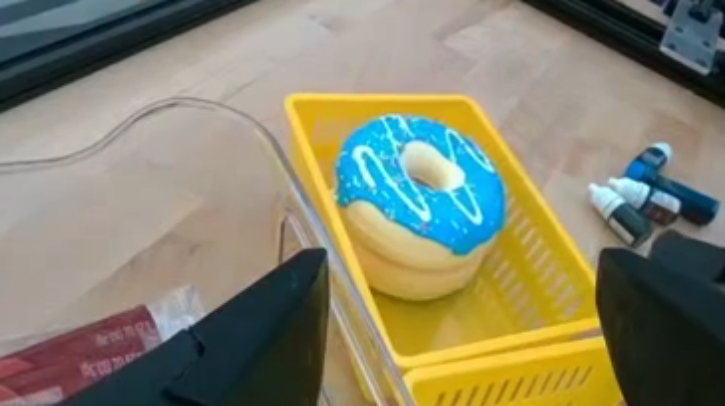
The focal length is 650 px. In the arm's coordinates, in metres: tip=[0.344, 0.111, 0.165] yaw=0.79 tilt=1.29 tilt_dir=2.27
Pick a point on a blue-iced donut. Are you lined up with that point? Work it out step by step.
Blue-iced donut: at (421, 198)
Where the gripper would land if it went straight down: below the picture
Gap right in the picture ≈ 0.030 m
Gap up in the picture ≈ 0.141 m
Picture right, in the arm's axes = (cos(yaw), sin(yaw)) = (cos(0.79), sin(0.79)) = (0.704, 0.710)
Picture up, in the arm's axes = (-sin(yaw), cos(yaw)) = (-0.710, 0.704)
Move = gap right × picture right + gap up × picture up = 0.030 × (0.704, 0.710) + 0.141 × (-0.710, 0.704) = (-0.079, 0.121) m
Target = tip + move = (0.344, 0.111) + (-0.079, 0.121) = (0.265, 0.232) m
Length of the move = √((-0.079)² + 0.121²) = 0.145 m
Lined up (within 0.02 m)? 0.145 ≥ 0.02, so no
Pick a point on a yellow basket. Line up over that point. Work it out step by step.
Yellow basket: at (526, 303)
Where the gripper would land if it went straight down: below the picture
Gap right in the picture ≈ 0.097 m
Gap up in the picture ≈ 0.132 m
Picture right, in the arm's axes = (cos(yaw), sin(yaw)) = (cos(0.79), sin(0.79)) = (0.704, 0.710)
Picture up, in the arm's axes = (-sin(yaw), cos(yaw)) = (-0.710, 0.704)
Move = gap right × picture right + gap up × picture up = 0.097 × (0.704, 0.710) + 0.132 × (-0.710, 0.704) = (-0.025, 0.162) m
Target = tip + move = (0.344, 0.111) + (-0.025, 0.162) = (0.319, 0.273) m
Length of the move = √((-0.025)² + 0.162²) = 0.164 m
Lined up before the move (within 0.02 m)? 0.164 ≥ 0.02, so no
